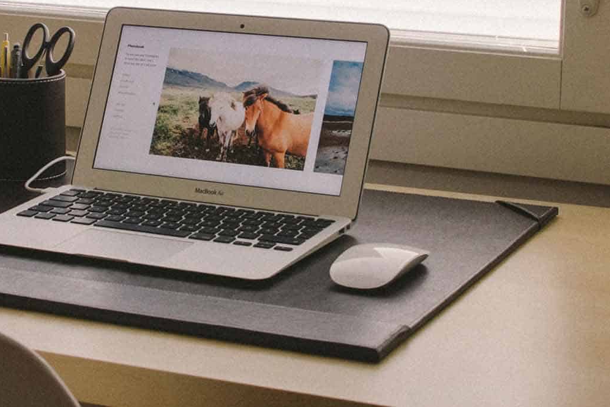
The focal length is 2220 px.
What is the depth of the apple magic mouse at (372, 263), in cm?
187.1
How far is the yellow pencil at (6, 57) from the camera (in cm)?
222.3
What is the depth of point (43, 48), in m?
2.225
